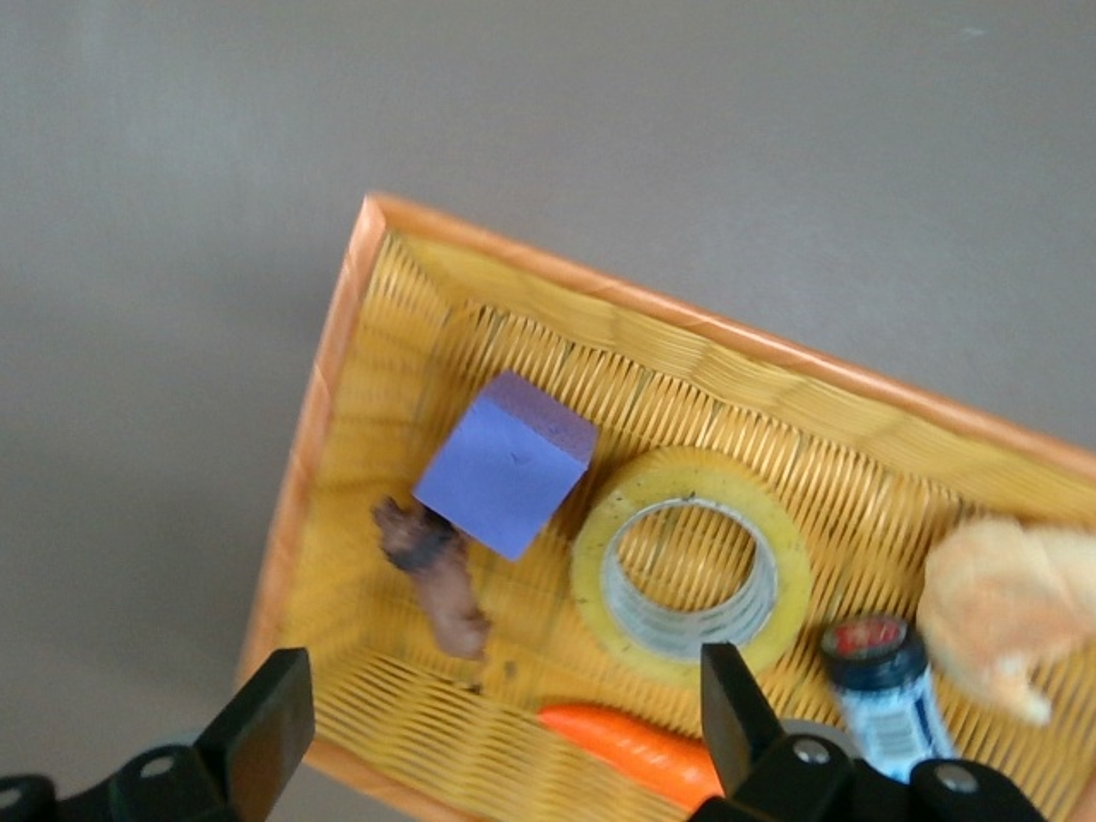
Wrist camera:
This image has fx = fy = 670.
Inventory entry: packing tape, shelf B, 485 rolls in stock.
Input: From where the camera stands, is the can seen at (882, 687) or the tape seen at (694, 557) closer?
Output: The can
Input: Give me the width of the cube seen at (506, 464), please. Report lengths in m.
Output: 0.059 m
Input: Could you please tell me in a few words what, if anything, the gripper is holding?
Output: Nothing, as far as visible
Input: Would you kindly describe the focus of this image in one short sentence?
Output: The image is slightly soft and a little blurry.
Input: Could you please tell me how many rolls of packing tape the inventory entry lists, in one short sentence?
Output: The entry lists 485 rolls of packing tape.
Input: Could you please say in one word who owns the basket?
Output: Unknown
